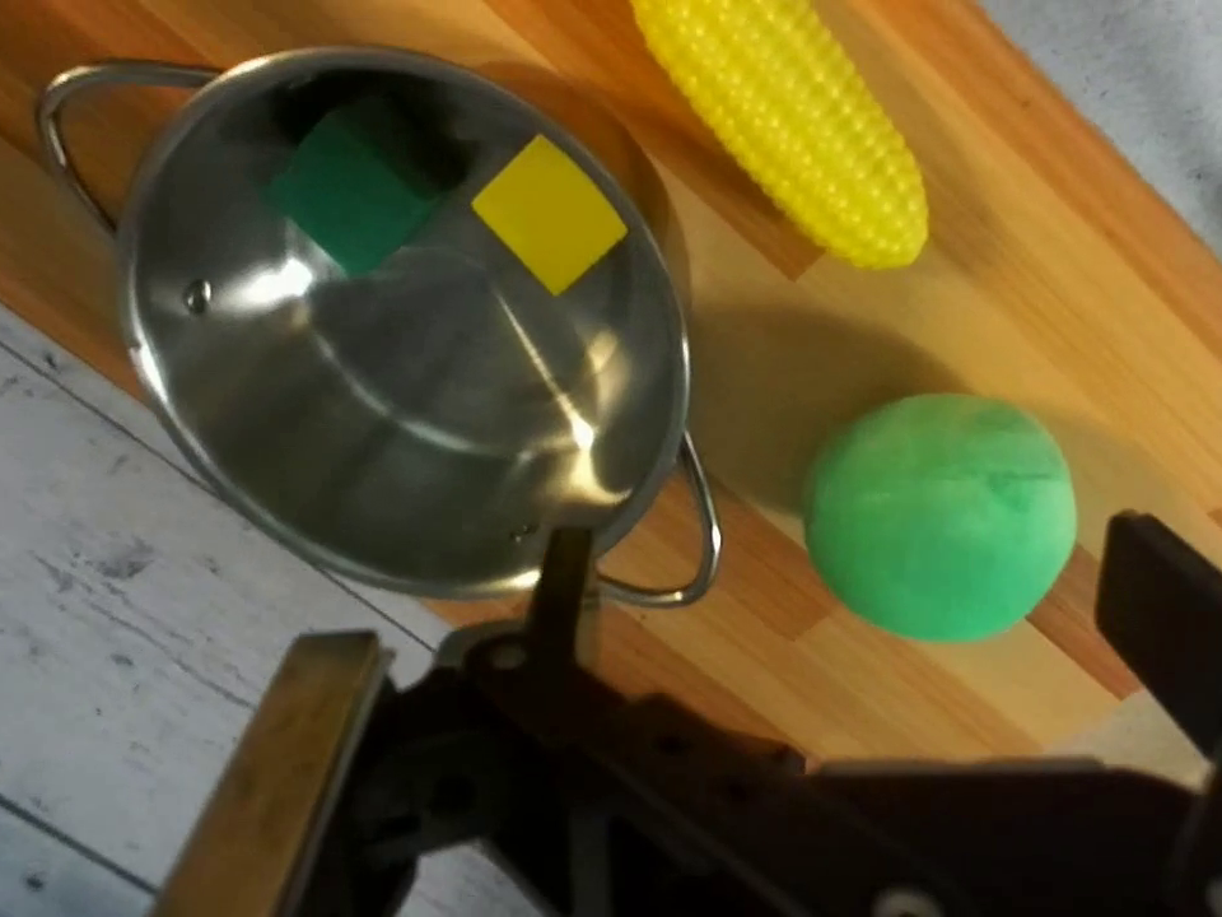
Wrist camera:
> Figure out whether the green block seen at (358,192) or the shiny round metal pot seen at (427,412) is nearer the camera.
The green block
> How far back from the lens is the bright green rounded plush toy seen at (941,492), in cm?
20.4 centimetres
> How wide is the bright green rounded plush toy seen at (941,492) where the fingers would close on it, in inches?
2.4 inches
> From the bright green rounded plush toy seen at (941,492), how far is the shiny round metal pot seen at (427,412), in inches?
6.0 inches
